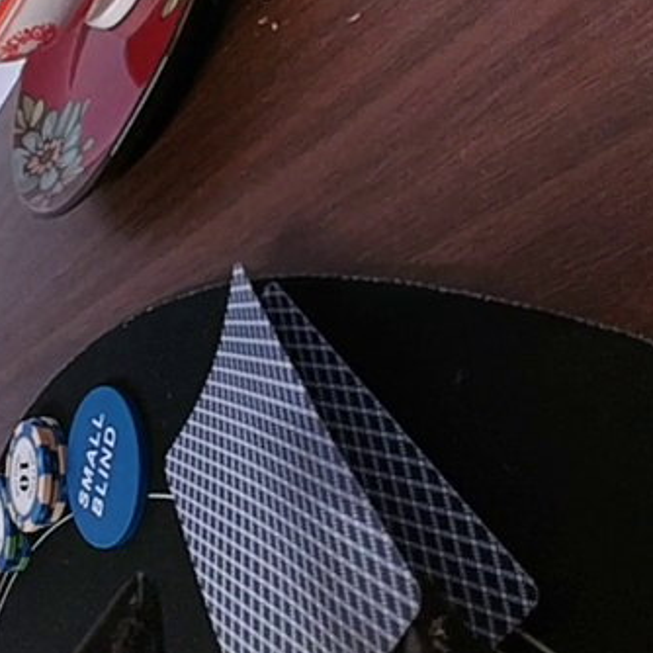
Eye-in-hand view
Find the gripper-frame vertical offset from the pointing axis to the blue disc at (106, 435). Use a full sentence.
For the arm to point straight at the blue disc at (106, 435), its up/down shift in the gripper frame is 3.5 cm down.
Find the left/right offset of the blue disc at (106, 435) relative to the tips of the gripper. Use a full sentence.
Compared with the fingertips, the blue disc at (106, 435) sits off to the side by 4.8 cm to the left.
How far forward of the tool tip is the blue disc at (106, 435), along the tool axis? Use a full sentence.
The fingertips would draw level with the blue disc at (106, 435) after a forward move of 8.5 cm.
